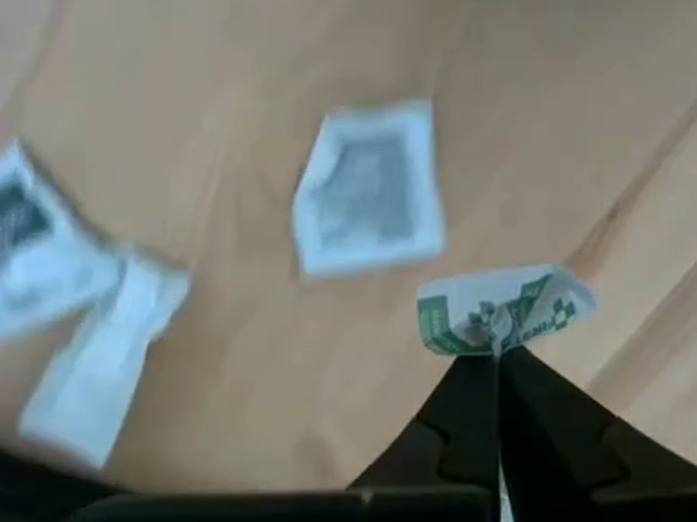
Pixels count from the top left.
Compute the depth of the spot at pixel (9,316) in camera coordinates. Tell me briefly. Approximately 215 millimetres.
How far are the spot at pixel (667,456) and the spot at pixel (180,63) from each other? Tell me briefly. Best guess: 175 millimetres.
How far apart, point to point, are the spot at pixel (67,379) and the spot at pixel (342,101)? Tell me briefly. Estimated: 147 millimetres.
How far off is the spot at pixel (212,22) from whoever took this picture? Tell me briefly. About 182 millimetres.
